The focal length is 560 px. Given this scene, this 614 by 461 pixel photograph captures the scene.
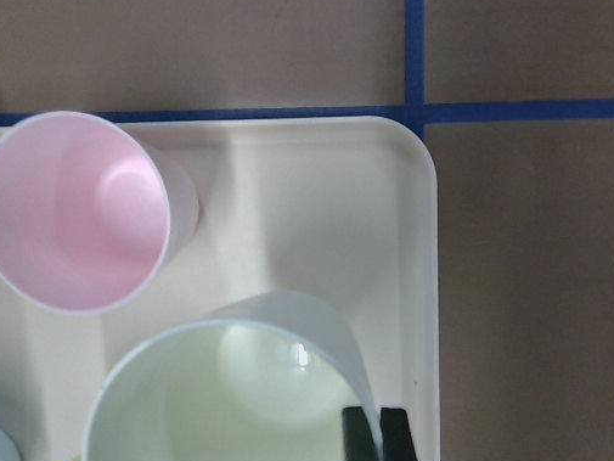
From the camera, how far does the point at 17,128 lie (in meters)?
0.217

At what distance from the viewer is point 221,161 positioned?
0.298m

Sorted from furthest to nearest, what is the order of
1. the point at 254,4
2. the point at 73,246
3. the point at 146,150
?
the point at 254,4, the point at 73,246, the point at 146,150

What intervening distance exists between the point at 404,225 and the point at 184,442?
15.6cm

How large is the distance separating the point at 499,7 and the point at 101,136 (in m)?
0.203

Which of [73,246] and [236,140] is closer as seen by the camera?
[73,246]

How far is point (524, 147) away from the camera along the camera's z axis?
289mm

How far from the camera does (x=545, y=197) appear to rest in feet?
0.951

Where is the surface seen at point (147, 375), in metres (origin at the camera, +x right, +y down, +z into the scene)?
(-0.049, 0.045, 0.176)

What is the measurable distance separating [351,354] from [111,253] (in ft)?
0.526

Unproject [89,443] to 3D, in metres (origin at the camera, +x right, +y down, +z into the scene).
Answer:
(-0.058, 0.057, 0.154)

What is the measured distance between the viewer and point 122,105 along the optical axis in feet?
0.988

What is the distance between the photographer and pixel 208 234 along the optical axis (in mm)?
302

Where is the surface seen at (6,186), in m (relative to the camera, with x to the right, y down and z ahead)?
(-0.120, -0.017, 0.233)

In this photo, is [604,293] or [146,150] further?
[604,293]

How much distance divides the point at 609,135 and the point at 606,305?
0.090 m

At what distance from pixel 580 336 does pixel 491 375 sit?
0.052 meters

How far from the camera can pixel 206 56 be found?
296mm

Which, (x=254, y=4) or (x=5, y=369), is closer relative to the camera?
(x=254, y=4)

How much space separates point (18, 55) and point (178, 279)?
142 mm

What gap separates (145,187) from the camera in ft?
0.980

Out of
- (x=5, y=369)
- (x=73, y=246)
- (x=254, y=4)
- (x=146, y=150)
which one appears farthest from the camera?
(x=5, y=369)

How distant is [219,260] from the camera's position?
30.3 cm
